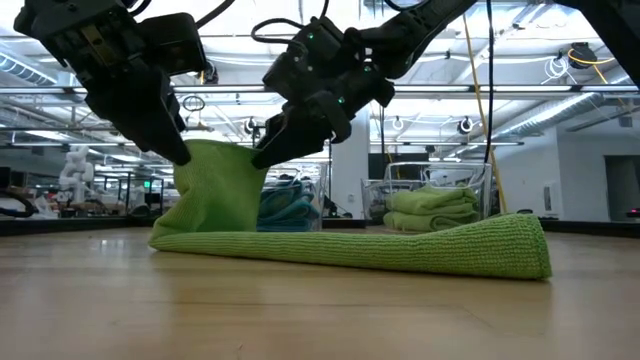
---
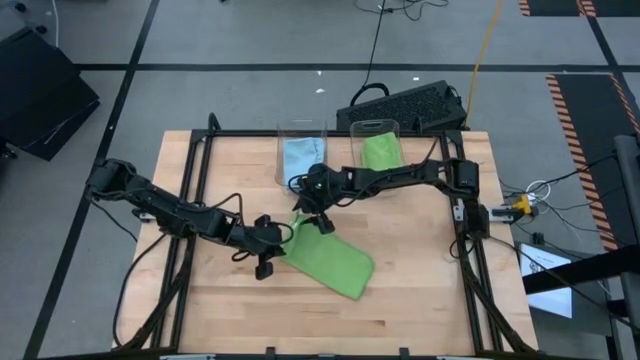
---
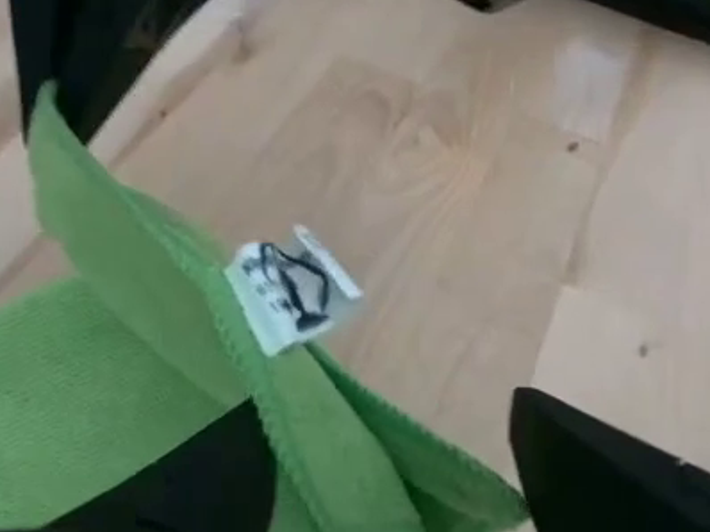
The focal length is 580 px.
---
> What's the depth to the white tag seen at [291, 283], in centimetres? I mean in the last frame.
Relative to the camera, the white tag seen at [291, 283] sits at a depth of 10.7 cm.
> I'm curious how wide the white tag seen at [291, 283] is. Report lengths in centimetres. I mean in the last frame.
Side to side, the width of the white tag seen at [291, 283] is about 2.0 cm.
